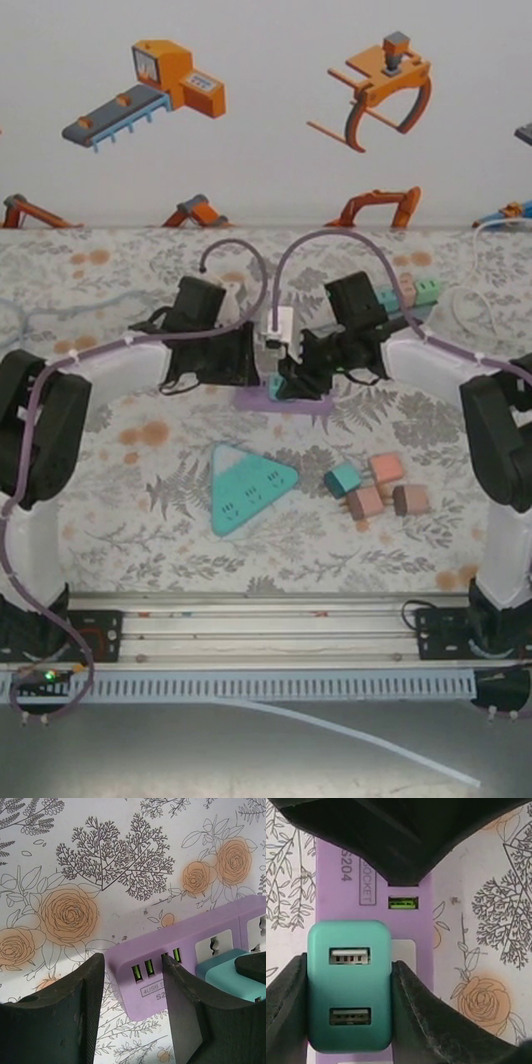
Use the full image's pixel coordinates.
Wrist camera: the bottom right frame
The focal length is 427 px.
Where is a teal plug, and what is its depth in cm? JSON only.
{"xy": [349, 986], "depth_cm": 12.8}
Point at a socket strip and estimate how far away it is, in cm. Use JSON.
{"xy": [371, 900], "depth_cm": 17.7}
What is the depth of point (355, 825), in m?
0.138
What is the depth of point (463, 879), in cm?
20.9
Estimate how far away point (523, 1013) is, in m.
0.207
